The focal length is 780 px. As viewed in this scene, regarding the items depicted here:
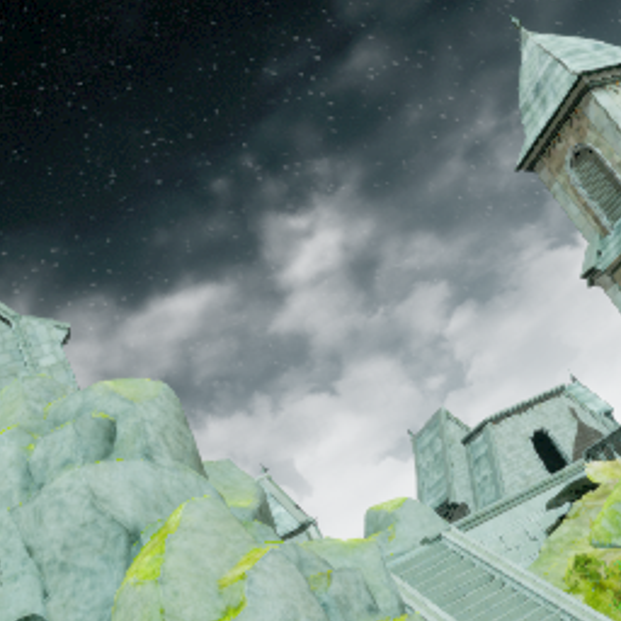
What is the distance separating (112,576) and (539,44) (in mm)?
30669

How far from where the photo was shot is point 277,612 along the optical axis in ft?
36.5

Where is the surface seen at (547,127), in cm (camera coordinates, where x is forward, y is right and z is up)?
(3409, 1021, 786)

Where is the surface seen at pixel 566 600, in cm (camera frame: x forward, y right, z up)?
(1840, 606, -692)

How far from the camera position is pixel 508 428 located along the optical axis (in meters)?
47.1

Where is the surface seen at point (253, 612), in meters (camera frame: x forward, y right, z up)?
(10.83, -0.81, -4.28)

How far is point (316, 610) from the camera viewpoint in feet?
38.5

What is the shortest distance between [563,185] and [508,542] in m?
18.2

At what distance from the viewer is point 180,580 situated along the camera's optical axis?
37.0ft

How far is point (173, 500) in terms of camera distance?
1469 cm

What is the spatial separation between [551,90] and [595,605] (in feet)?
75.6

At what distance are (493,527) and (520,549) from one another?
98cm

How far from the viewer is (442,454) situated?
49.4 m

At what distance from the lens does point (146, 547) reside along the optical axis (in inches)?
502

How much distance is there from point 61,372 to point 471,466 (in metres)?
33.3

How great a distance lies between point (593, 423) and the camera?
48678 millimetres

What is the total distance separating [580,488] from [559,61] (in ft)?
62.1

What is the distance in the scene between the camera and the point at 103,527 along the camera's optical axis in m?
13.7
